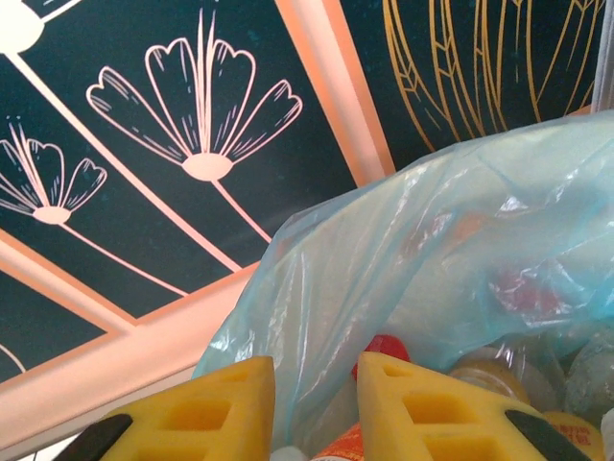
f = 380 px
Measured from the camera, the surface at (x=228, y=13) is 26.6 cm away.
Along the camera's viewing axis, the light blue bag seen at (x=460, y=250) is 18.1 cm out.
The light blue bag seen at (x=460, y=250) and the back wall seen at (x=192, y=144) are 24.1 cm apart.
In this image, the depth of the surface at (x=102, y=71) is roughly 27.4 cm.
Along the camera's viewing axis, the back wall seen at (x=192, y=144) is 32.6 cm out.
